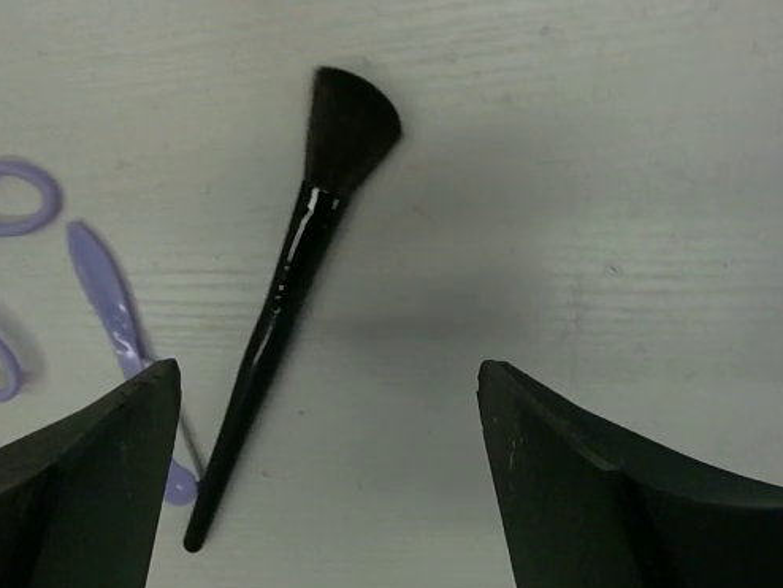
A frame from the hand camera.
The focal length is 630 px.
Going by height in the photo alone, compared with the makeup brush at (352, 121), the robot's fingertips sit lower.
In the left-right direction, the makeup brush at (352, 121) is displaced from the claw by 0.3 inches right.
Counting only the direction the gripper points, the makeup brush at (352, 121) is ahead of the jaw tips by 2.6 inches.
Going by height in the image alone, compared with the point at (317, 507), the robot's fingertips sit higher.
